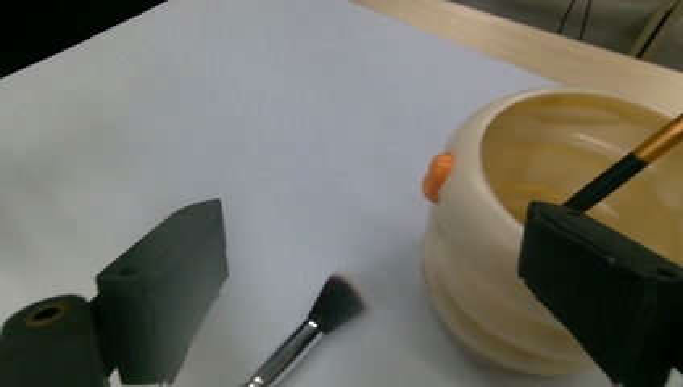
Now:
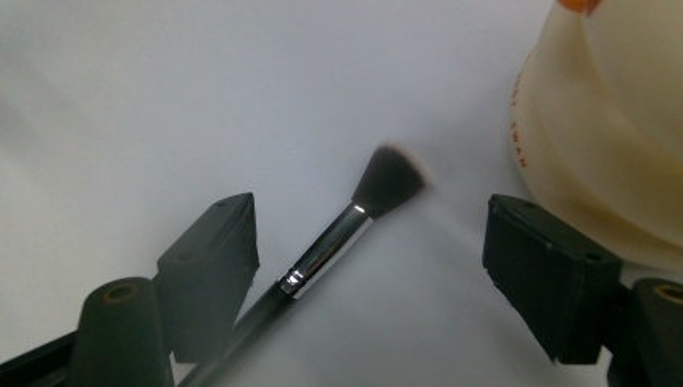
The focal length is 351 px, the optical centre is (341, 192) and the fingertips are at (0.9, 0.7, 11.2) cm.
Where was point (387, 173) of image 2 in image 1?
[336, 294]
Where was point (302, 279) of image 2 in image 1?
[263, 384]
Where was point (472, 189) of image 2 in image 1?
[400, 314]
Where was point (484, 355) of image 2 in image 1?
out of view
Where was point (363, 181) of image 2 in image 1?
[317, 302]
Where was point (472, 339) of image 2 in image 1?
out of view
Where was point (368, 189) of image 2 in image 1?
[320, 308]
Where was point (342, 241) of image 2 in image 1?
[298, 351]
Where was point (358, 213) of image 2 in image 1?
[312, 328]
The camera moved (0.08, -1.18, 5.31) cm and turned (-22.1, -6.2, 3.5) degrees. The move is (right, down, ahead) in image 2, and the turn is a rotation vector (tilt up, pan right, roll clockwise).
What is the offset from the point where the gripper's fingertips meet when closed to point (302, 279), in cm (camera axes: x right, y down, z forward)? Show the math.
Match in image 1: (263, 384)
Lens distortion: small
With the camera's turn undone = (263, 384) rotated by (22.1, 6.2, -3.5) degrees = (316, 233)
Disparity in y = 233 − 279 = -46 px
Pixels from centre = 233 − 192 = 41 px
Depth = (focal length × move down − pixels from centre × move ahead) ÷ disparity = (351 × (-1.18) − 41 × 5.31) ÷ (-46) = (-414.18 − 217.71) ÷ (-46) = -631.89 ÷ (-46) = 13.7 cm
Right of the camera = (x − centre x) × depth ÷ focal length = (302 − 341) × 13.7 ÷ 351 = -1.5 cm
Down from the camera = (y − centre y) × depth ÷ focal length = (279 − 192) × 13.7 ÷ 351 = 3.4 cm
From the fingertips = (right, down, depth) − fingertips = (-1.5, 3.4, 13.7) − (0.9, 0.7, 11.2) = (-2.4, 2.7, 2.5) cm
Between the fingers? no
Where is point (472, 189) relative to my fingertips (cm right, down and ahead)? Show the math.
Match in image 1: (400, 314)
Lens distortion: small
With the camera's turn undone = (400, 314) rotated by (22.1, 6.2, -3.5) degrees = (439, 170)
Disparity in x = 439 − 472 = -33 px
Pixels from centre = 439 − 341 = 98 px
Depth = (focal length × move right − pixels from centre × move ahead) ÷ disparity = (351 × 0.08 − 98 × 5.31) ÷ (-33) = (28.08 − 520.38) ÷ (-33) = -492.3 ÷ (-33) = 14.9 cm
Right of the camera = (x − centre x) × depth ÷ focal length = (472 − 341) × 14.9 ÷ 351 = 5.6 cm
Down from the camera = (y − centre y) × depth ÷ focal length = (189 − 192) × 14.9 ÷ 351 = -0.1 cm
From the fingertips = (right, down, depth) − fingertips = (5.6, -0.1, 14.9) − (0.9, 0.7, 11.2) = (4.7, -0.8, 3.7) cm
Between the fingers? no
